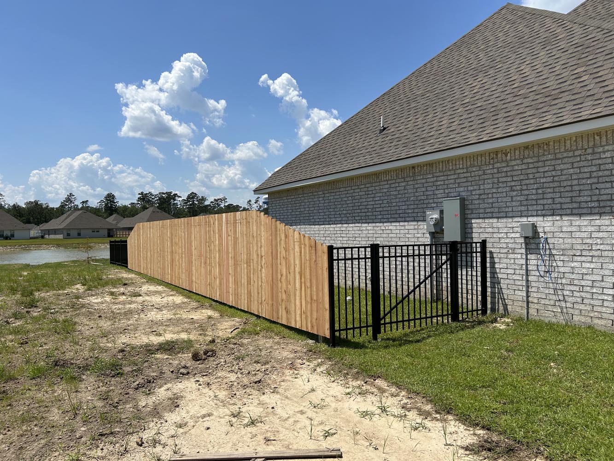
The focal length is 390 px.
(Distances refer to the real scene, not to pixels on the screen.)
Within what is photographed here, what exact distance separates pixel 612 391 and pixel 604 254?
2862 millimetres

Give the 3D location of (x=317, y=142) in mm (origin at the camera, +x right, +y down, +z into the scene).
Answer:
(392, -3244, 14312)

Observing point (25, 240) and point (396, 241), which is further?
point (25, 240)

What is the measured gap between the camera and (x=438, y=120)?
29.9ft

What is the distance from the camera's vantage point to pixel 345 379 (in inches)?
181

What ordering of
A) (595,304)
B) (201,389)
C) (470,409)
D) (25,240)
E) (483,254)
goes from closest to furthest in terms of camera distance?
1. (470,409)
2. (201,389)
3. (595,304)
4. (483,254)
5. (25,240)

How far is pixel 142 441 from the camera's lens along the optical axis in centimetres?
336

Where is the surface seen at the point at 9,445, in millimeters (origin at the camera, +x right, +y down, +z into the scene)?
(-2584, 1865, 3367)

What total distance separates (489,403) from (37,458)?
4.01m

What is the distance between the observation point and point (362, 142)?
1134 cm

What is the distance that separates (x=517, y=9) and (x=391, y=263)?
765 centimetres

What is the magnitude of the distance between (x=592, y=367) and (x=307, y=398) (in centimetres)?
337

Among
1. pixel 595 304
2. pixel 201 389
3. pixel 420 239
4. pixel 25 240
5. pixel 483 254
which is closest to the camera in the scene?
pixel 201 389

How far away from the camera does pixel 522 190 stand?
6.99 m

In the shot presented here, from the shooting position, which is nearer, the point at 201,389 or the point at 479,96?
the point at 201,389

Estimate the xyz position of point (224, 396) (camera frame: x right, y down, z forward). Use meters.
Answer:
(-0.92, 1.84, 4.28)

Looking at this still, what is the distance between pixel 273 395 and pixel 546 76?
761 cm

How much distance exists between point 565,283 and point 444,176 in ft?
10.2

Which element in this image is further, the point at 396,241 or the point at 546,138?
the point at 396,241

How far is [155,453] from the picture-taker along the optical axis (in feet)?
10.4

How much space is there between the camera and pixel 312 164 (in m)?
12.9

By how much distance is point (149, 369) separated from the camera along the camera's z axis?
17.2ft

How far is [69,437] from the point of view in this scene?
346 centimetres
